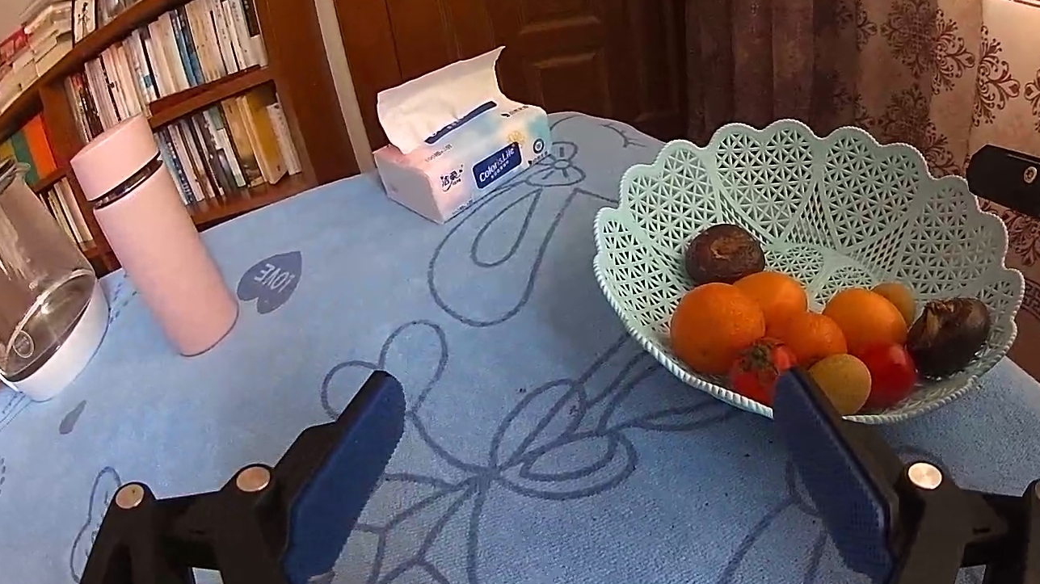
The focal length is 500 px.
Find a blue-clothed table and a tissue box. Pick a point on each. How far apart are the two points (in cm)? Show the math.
Blue-clothed table: pixel (512, 511), depth ≈ 17.5 cm
Tissue box: pixel (464, 164), depth ≈ 36.5 cm
Difference across the image ≈ 17.6 cm
Depth difference = 36.5 - 17.5 = 19.0 cm
Total distance = √(difference across the image² + depth difference²) = √(17.6² + 19.0²) = 25.9 cm
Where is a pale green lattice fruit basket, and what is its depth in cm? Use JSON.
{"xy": [818, 180], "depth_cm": 29.5}
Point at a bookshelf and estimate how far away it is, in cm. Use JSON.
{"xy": [173, 83], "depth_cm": 81.0}
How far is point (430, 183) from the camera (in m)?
0.347
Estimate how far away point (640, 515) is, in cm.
16.9
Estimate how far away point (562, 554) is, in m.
0.158
